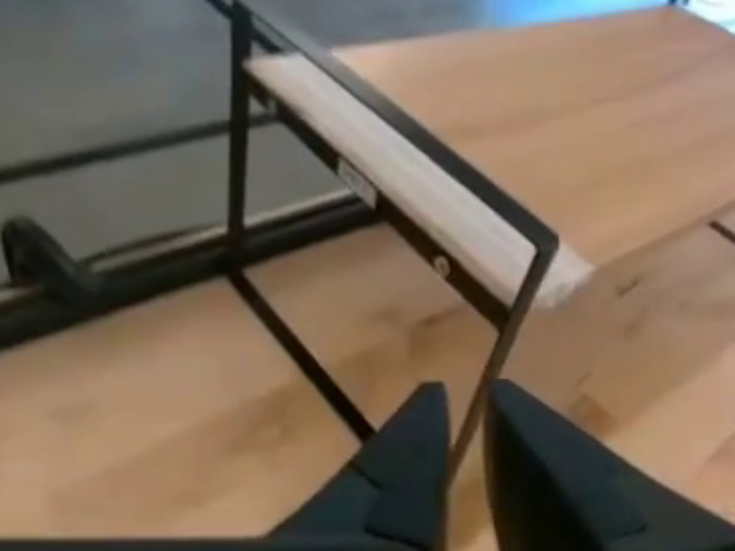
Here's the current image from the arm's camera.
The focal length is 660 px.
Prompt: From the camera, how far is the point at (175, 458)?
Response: 13.2 inches

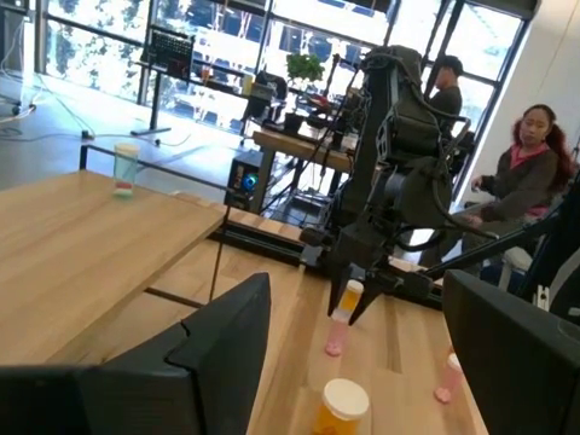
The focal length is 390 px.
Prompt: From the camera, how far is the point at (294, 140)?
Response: 81.2 inches

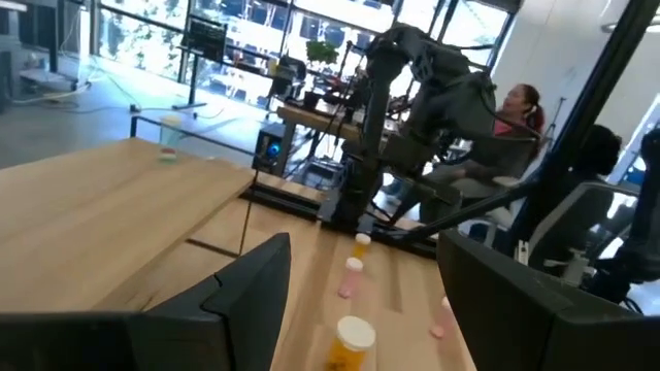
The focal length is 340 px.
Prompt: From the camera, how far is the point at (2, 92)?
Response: 104.6 inches

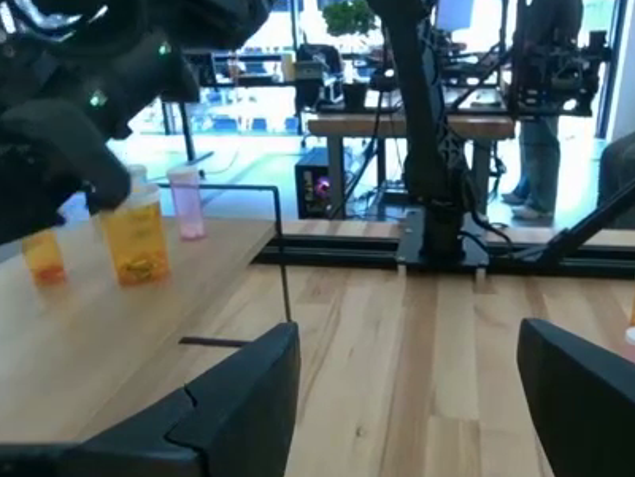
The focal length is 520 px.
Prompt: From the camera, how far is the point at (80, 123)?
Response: 9.4 inches

